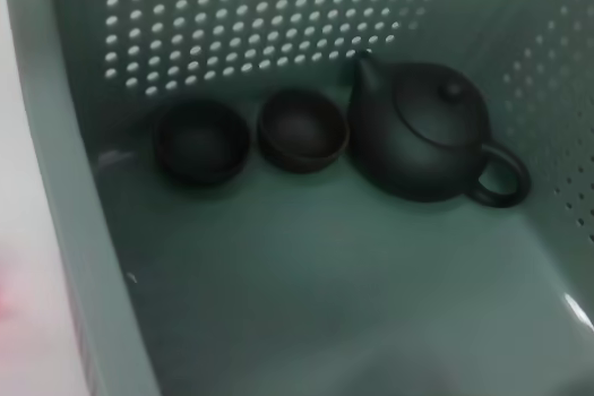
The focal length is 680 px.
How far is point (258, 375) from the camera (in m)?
0.300
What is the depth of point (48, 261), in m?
0.305
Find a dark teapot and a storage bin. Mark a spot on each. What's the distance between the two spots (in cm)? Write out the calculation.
Dark teapot: at (422, 144), depth ≈ 34.1 cm
Storage bin: at (319, 300), depth ≈ 32.6 cm
Offset across the image ≈ 9.1 cm
Depth offset = 34.1 - 32.6 = 1.5 cm
Straight-line distance = √(offset across the image² + depth offset²) = √(9.1² + 1.5²) = 9.2 cm
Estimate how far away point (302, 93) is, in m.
0.364
